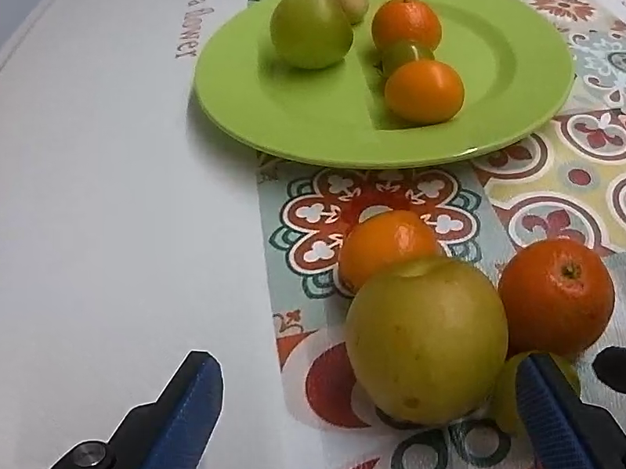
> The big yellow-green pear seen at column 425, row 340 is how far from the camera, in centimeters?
Roughly 12.0 centimeters.
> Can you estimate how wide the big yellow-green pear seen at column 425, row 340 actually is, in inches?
I'd estimate 1.8 inches.
